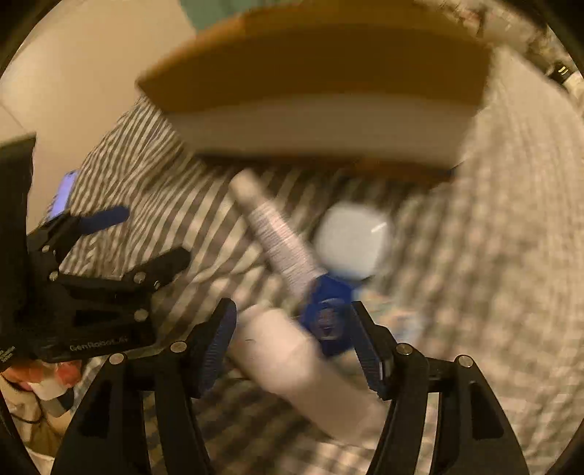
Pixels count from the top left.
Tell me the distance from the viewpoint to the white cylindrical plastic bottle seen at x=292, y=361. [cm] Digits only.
12.0
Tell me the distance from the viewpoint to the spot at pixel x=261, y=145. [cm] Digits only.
14.9
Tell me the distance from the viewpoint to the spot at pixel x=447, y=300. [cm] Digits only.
12.0
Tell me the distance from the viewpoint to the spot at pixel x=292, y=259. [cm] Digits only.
15.6
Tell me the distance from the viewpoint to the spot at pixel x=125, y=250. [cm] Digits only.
21.5
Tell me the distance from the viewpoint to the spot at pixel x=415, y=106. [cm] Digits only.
7.9
